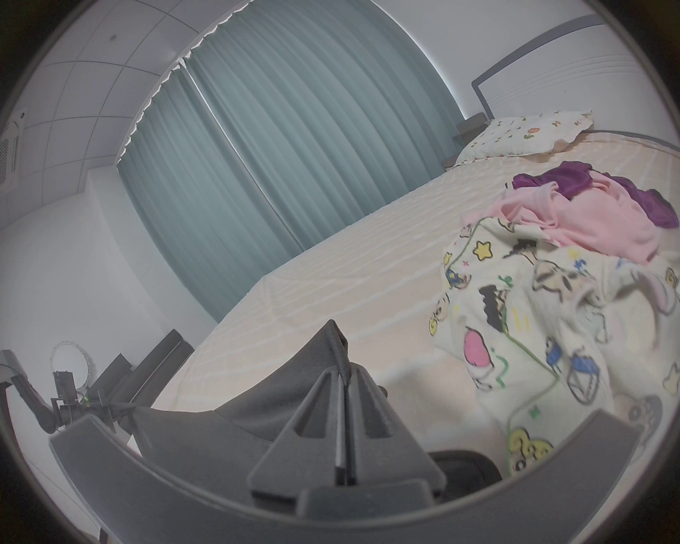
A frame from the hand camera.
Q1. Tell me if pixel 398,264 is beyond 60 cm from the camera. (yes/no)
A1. no

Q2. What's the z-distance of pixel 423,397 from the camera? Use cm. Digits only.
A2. 14

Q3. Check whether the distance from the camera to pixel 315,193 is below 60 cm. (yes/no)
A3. no

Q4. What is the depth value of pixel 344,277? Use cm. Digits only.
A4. 46

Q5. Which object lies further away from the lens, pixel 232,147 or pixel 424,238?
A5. pixel 232,147

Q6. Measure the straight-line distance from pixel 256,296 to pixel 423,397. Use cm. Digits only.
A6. 90

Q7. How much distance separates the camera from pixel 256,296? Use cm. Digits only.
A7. 89

